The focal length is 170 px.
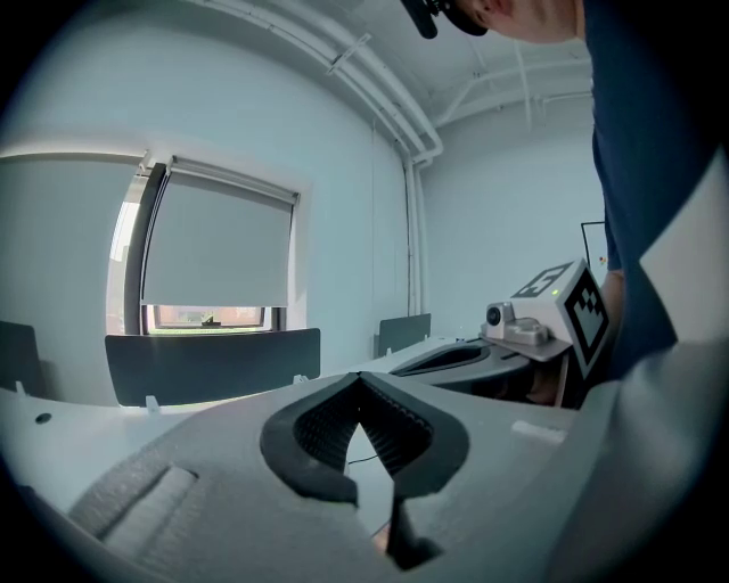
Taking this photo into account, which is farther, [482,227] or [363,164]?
[482,227]

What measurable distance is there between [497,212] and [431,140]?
1.141 meters

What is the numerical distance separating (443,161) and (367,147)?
1.038 metres

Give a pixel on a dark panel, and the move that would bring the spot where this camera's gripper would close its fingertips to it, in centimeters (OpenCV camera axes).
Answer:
(210,362), offset (-51.4, 18.9, 32.4)

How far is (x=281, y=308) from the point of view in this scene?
3.134 feet

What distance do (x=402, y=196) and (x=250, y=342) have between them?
1804 millimetres

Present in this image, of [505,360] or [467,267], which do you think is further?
[467,267]

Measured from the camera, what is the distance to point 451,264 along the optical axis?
1.597m

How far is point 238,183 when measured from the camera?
2.305 ft

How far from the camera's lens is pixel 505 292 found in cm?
127.3

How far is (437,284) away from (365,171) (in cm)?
125.0

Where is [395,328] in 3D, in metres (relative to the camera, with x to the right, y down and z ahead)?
(0.232, 0.274, 1.183)

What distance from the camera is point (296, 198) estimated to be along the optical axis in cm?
95.0

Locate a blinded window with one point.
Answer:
(216, 246)

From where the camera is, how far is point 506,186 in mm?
1240

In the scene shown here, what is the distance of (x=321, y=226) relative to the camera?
0.901 meters

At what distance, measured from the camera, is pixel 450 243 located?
161.2 cm

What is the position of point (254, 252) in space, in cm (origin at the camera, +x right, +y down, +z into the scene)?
(-56.4, -19.6, 80.1)

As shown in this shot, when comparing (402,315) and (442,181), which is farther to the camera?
(442,181)
